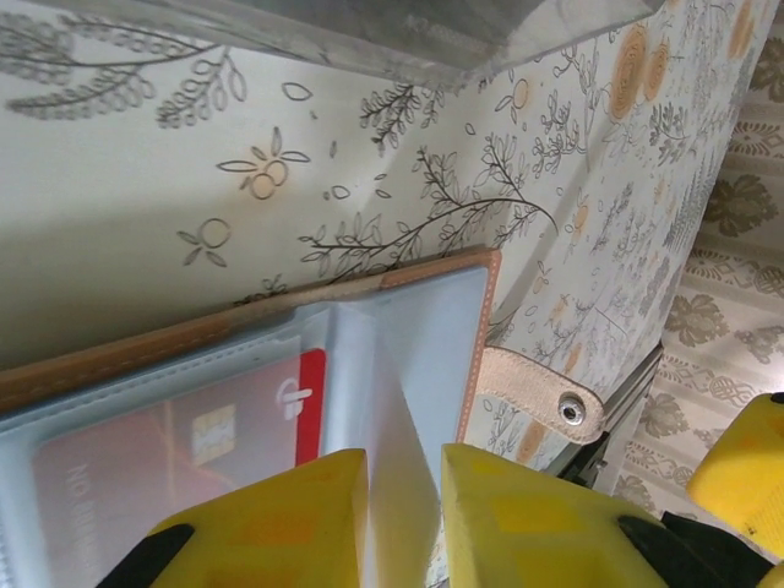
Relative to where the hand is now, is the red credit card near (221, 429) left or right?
Left
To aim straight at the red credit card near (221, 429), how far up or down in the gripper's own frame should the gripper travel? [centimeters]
Up 0.7 cm
